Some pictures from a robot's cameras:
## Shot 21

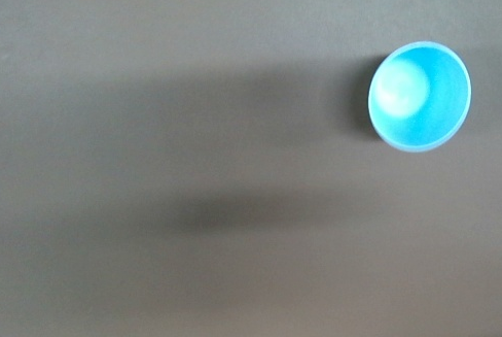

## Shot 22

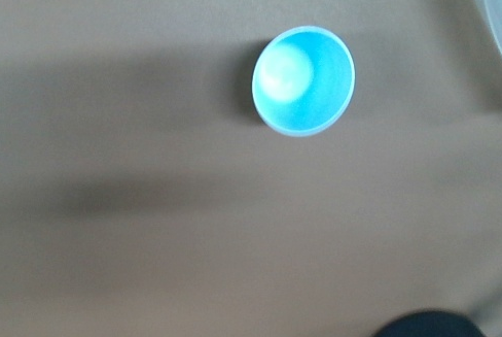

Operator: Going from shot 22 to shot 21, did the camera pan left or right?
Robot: left
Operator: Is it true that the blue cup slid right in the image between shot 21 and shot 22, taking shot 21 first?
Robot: no
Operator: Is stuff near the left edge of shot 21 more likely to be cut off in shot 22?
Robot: yes
